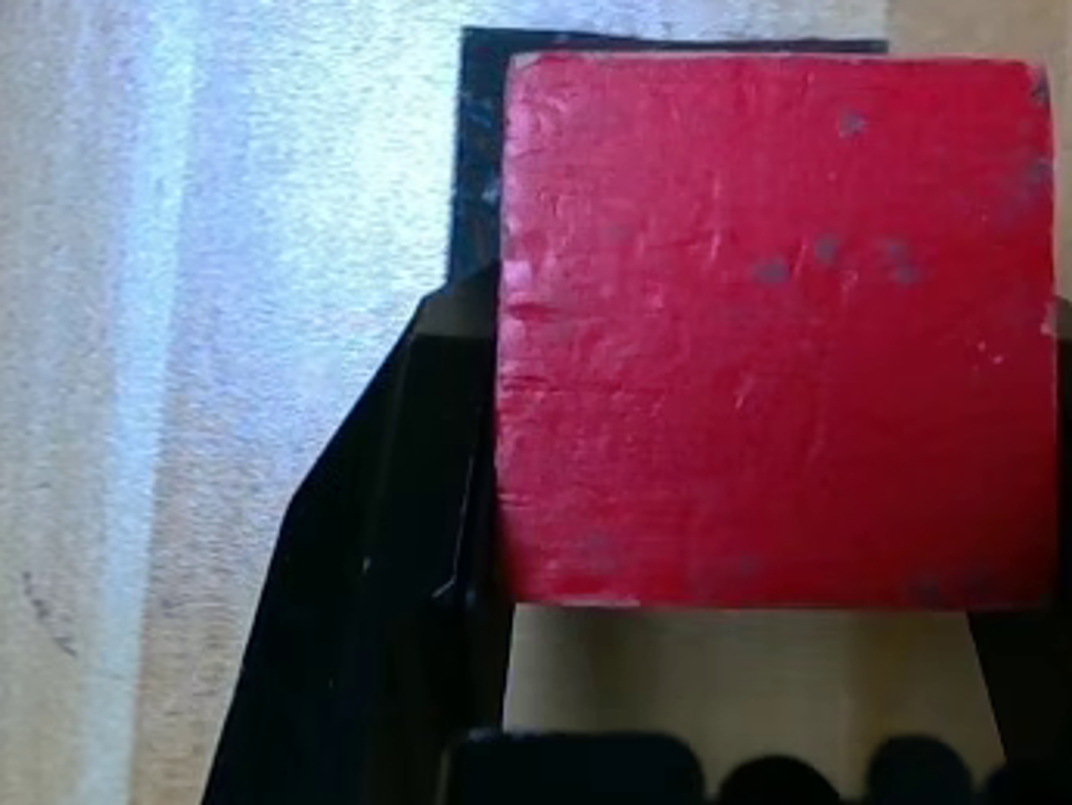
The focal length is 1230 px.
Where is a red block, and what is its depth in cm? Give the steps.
Location: (775, 324)
Edge pixels: (775, 606), (780, 49)
Apparent size = √((780 - 775)² + (606 - 49)²) = 557 px
Actual size ≈ 4.1 cm
Distance from the camera = focal length × actual size / apparent size = 1230 × 4.1 / 557 = 9.1 cm
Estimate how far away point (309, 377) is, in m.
0.139
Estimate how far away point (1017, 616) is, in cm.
9.7
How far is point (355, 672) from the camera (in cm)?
7.2
